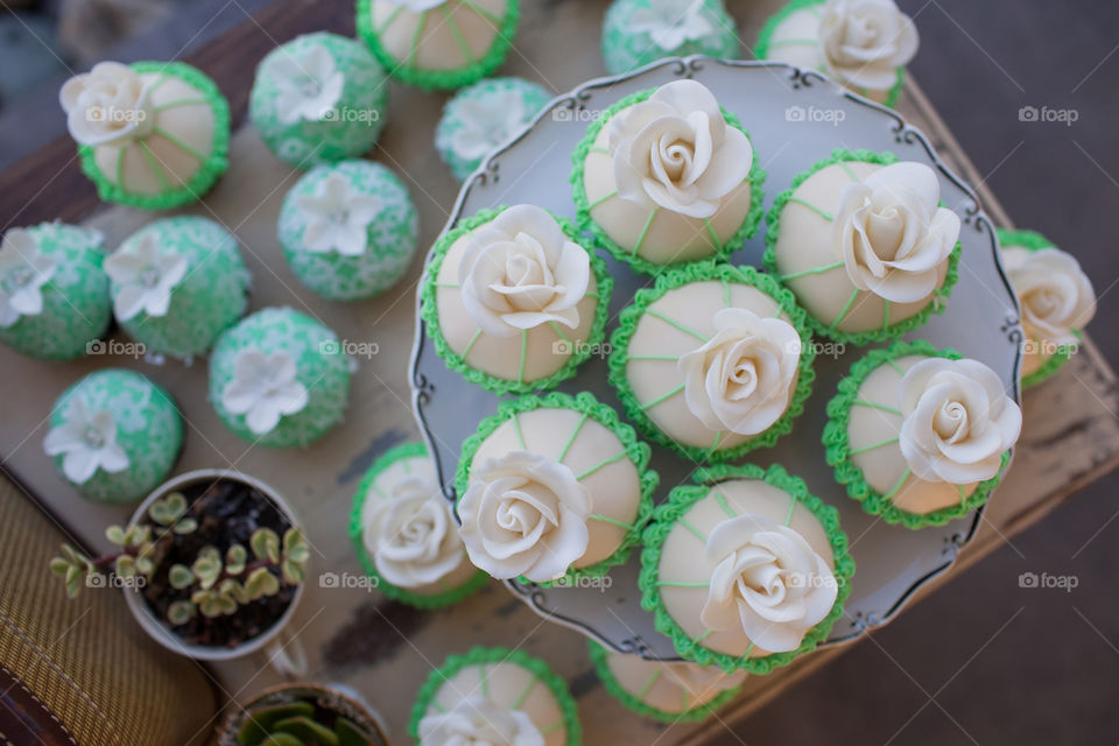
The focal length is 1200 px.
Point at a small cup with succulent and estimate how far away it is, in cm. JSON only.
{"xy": [202, 562], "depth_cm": 54.3}
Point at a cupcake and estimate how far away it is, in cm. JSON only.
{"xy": [744, 569], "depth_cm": 43.9}
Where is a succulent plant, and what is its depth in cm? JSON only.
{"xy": [197, 576], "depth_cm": 55.9}
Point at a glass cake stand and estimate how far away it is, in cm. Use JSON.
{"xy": [785, 149], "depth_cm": 51.5}
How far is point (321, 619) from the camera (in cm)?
61.4
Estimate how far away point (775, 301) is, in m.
0.474
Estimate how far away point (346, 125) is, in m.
0.613
